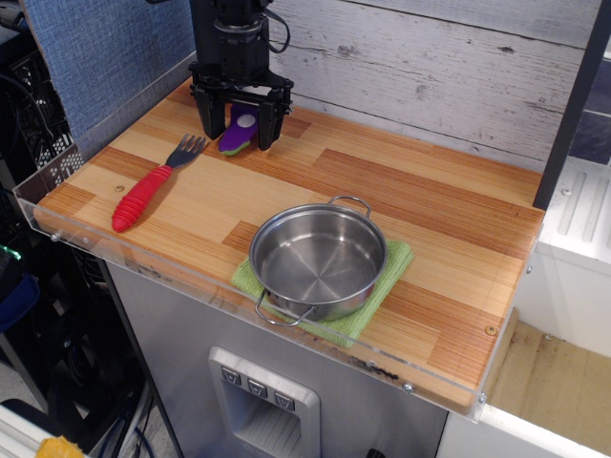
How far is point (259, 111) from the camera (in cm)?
51.3
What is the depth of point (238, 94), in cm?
52.5
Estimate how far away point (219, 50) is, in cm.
49.6
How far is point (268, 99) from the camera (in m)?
0.510
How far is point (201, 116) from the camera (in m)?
0.543
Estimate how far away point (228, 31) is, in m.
0.475
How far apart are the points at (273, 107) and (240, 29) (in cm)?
7.1
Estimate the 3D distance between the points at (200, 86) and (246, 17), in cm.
8.5
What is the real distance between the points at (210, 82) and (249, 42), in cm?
6.3
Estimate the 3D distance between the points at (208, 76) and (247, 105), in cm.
4.8
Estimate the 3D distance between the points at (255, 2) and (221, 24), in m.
0.033
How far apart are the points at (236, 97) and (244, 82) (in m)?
0.024
